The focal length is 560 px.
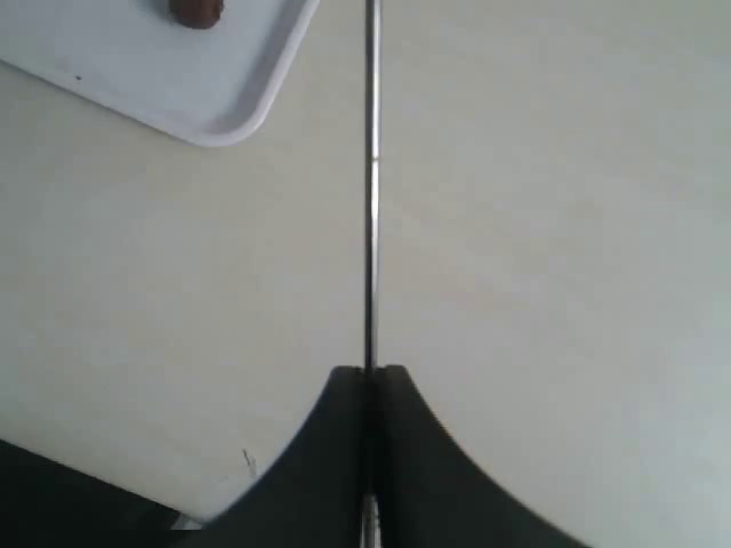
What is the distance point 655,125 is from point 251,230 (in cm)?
23.0

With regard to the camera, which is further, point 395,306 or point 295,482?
point 395,306

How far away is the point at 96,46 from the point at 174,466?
22.8cm

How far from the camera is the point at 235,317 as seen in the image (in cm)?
30.4

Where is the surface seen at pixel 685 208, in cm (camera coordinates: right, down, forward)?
(17.8, -2.4, 31.4)

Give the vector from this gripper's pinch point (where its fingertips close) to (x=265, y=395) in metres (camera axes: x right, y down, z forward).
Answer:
(-0.054, 0.044, 0.183)

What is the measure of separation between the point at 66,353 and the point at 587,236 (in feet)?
0.941

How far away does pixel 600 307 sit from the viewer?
0.311 metres

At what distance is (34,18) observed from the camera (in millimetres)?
304

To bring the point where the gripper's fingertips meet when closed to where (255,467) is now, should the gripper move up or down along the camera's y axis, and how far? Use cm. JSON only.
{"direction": "down", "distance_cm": 8.1}

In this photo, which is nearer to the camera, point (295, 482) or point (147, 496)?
point (295, 482)

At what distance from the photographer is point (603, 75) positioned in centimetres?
31.4

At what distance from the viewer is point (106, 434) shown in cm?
30.0

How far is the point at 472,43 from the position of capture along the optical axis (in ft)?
1.025

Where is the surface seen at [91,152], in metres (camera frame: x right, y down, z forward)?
(-0.145, -0.053, 0.303)

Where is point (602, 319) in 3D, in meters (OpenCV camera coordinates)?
(0.131, 0.037, 0.310)

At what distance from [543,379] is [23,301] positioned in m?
0.281

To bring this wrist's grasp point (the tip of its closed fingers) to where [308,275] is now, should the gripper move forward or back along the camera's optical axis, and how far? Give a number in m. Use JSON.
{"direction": "forward", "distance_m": 0.186}

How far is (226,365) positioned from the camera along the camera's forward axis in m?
0.303

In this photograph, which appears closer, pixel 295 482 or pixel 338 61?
pixel 295 482

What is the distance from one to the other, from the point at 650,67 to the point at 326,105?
18.1cm

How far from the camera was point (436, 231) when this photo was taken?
1.013 feet

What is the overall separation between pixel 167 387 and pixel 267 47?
19.1 cm

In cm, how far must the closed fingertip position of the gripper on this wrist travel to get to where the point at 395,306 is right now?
18.7

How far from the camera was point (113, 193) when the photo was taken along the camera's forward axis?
0.994ft
